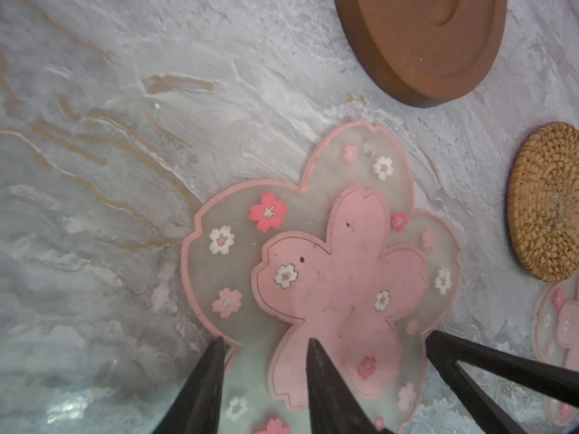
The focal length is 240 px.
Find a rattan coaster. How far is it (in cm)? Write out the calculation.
Position in the image: (552, 192)
Edges: (552, 122), (552, 281)
Apparent span = 281 − 122 = 159 px
Physical span ≈ 10.4 cm
Distance from the camera = focal length × physical span / apparent span = 240 × 10.4 / 159 = 15.7 cm
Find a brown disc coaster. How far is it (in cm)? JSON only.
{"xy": [424, 46], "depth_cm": 11.8}
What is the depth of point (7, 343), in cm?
7.4
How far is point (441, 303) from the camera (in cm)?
14.2
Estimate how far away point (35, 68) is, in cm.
7.3
